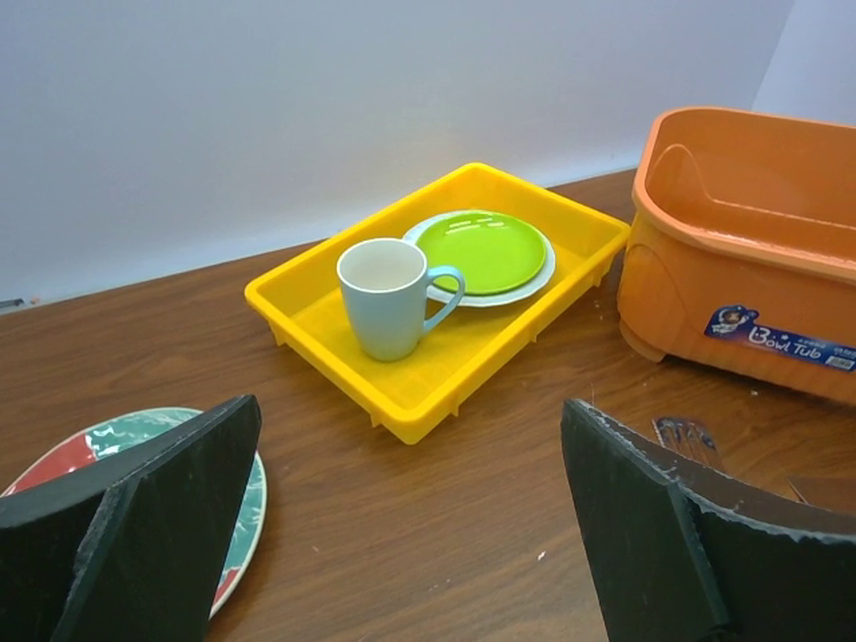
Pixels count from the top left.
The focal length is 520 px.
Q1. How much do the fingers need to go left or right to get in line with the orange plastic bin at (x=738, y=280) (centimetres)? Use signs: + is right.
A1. +25.3

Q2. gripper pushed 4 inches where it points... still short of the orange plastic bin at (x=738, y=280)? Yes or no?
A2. yes

